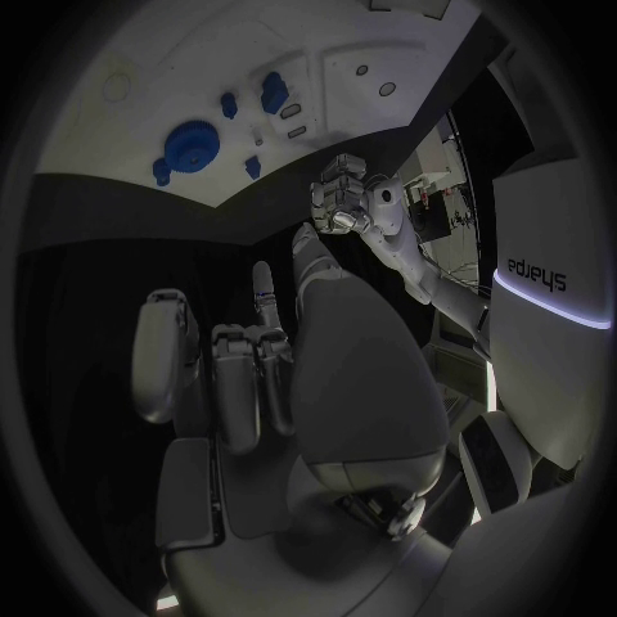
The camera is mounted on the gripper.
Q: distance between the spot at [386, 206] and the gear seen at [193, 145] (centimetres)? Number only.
32.4
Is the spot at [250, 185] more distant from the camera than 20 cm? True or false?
true
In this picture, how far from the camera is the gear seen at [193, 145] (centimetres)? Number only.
12.3
